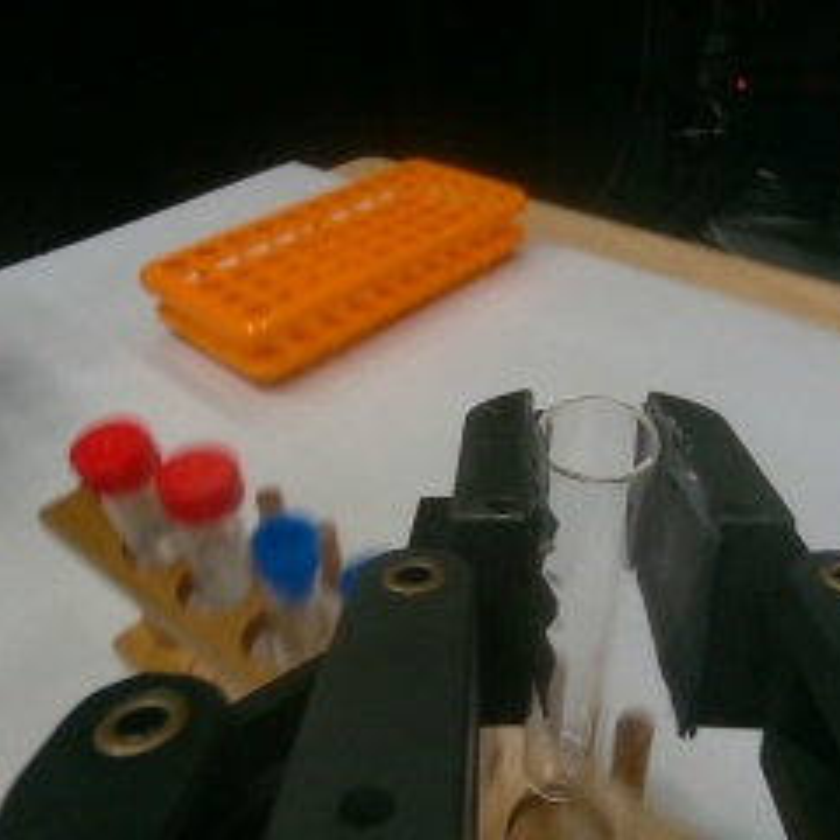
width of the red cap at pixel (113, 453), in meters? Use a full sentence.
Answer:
The real-world width of the red cap at pixel (113, 453) is close to 0.021 m.
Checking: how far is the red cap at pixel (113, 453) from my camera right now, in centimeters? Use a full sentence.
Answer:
Seen from the camera, the red cap at pixel (113, 453) lies at a depth of 19.6 cm.
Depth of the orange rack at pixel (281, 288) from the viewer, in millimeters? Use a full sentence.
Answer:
The distance between the lens and the orange rack at pixel (281, 288) is 444 mm.
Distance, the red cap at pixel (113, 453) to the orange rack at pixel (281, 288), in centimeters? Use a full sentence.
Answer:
The red cap at pixel (113, 453) and the orange rack at pixel (281, 288) sit about 26.4 cm from each other.
